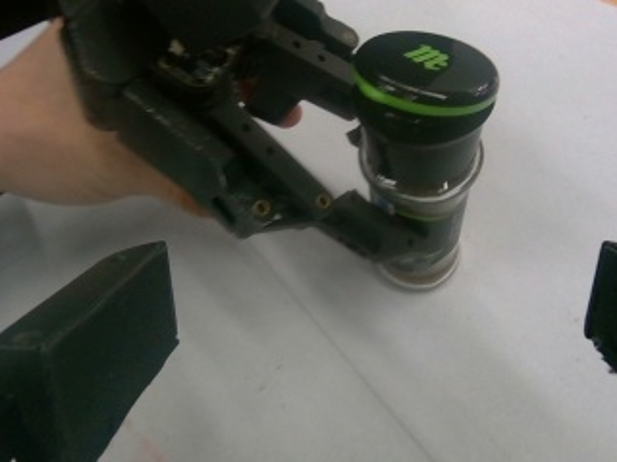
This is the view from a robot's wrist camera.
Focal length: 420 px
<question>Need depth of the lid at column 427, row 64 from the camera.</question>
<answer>About 11.0 cm.</answer>
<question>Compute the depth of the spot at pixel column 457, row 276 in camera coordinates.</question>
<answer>Roughly 19.5 cm from the viewpoint.</answer>
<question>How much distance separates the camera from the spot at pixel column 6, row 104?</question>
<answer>Looks like 15.6 cm.</answer>
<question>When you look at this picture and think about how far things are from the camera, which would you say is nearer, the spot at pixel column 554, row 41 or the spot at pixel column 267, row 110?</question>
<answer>Should be the spot at pixel column 267, row 110.</answer>
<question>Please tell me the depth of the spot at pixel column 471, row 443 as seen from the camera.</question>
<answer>Depth: 15.8 cm.</answer>
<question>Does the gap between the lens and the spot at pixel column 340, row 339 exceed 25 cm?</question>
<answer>No</answer>
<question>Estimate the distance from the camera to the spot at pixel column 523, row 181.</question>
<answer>21.6 cm, roughly.</answer>
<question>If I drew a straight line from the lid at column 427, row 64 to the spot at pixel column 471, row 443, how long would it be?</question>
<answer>Close to 14.0 cm.</answer>
